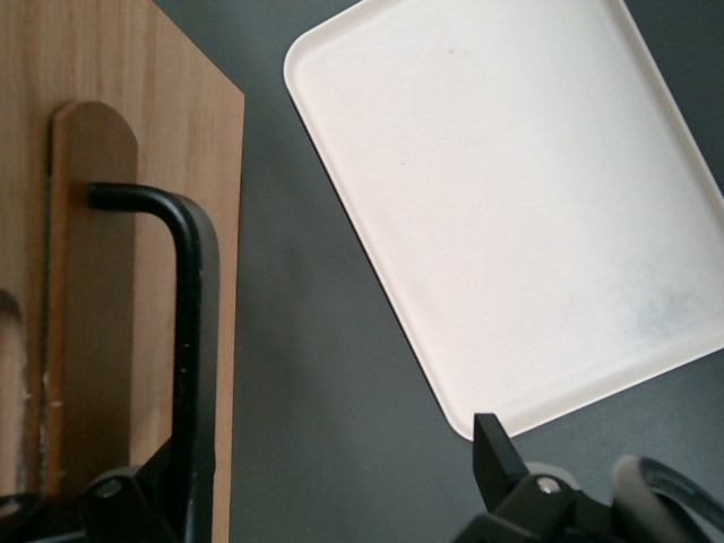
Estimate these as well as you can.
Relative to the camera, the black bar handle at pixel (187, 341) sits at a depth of eleven centimetres.
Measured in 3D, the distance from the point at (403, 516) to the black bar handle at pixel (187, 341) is thirty-five centimetres.
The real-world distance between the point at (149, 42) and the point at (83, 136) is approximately six centimetres.
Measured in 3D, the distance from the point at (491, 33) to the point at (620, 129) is thirteen centimetres.
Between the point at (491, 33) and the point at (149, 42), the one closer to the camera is the point at (149, 42).
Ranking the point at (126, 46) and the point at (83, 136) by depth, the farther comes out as the point at (126, 46).
